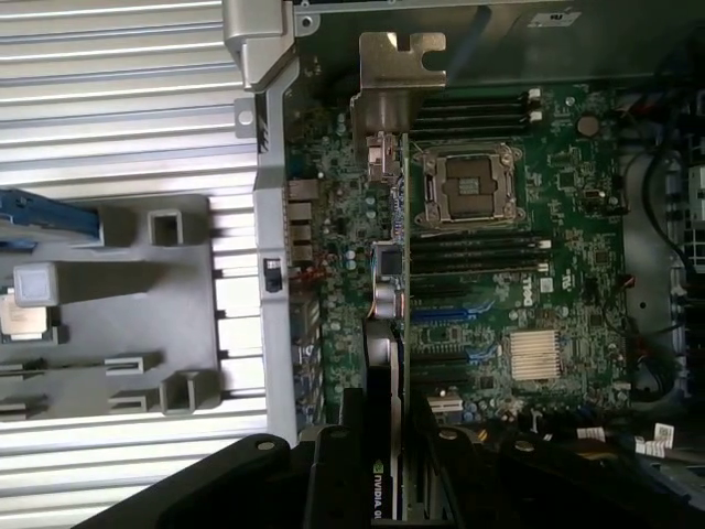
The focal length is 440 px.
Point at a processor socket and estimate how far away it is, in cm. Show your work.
Location: (468, 176)
Endpoints: (425, 186), (513, 186)
Span in pixels = 513 − 425 = 88 px
Real span ≈ 8.0 cm
Distance = focal length × real span / span in pixels = 440 × 8.0 / 88 = 40.0 cm
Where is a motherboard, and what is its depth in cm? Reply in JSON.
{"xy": [505, 239], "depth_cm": 39.6}
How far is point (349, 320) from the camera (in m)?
0.399
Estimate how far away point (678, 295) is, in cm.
40.7
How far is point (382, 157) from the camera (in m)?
0.156
